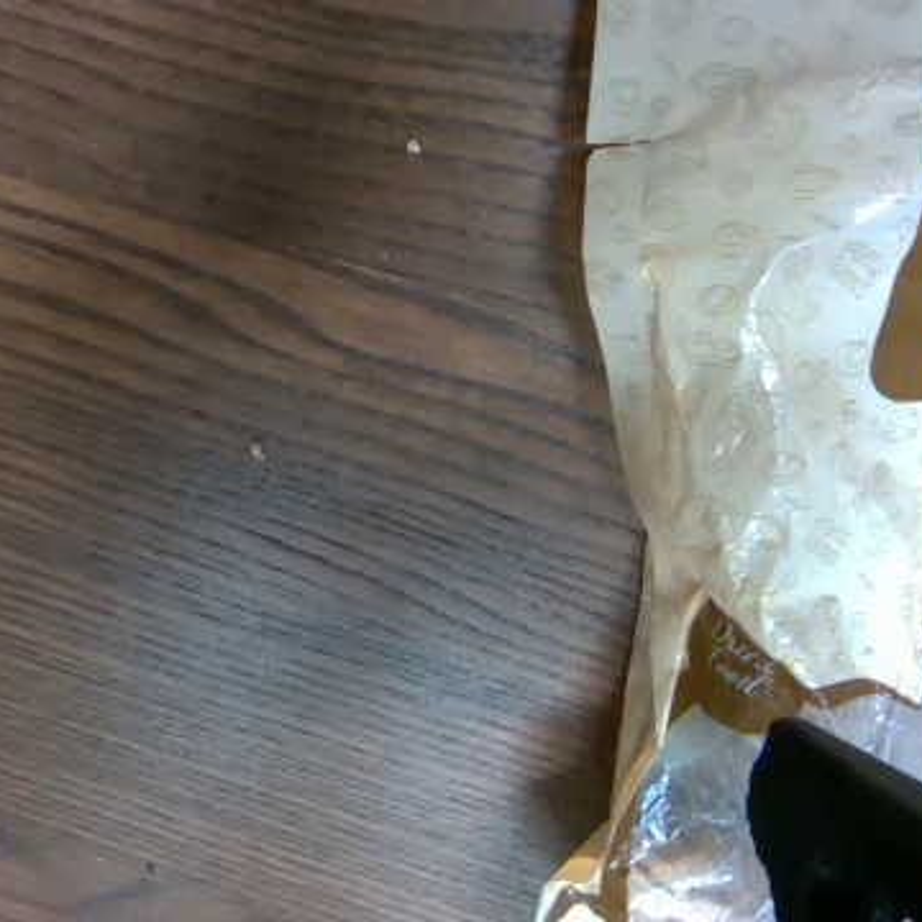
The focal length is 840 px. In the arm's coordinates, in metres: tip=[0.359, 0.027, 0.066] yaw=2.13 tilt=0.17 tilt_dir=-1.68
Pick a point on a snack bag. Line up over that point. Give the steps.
Snack bag: pixel (874, 234)
Where the gripper would land: (393, 507)
Error right in the image: about 0.066 m
Error up in the image: about 0.055 m
Image right, in the arm's axes = (cos(yaw), sin(yaw)) = (cos(2.13), sin(2.13)) = (-0.531, 0.848)
Image up, in the arm's axes = (-sin(yaw), cos(yaw)) = (-0.848, -0.531)
Move = error right * image right + error up * image up = 0.066 * (-0.531, 0.848) + 0.055 * (-0.848, -0.531) = (-0.082, 0.027) m
Target = tip + move = (0.359, 0.027) + (-0.082, 0.027) = (0.277, 0.054) m
Distance to move = sqrt((-0.082)^2 + 0.027^2) = 0.086 m
Lined up to begin with (within 0.02 m)? 0.086 >= 0.02, so no
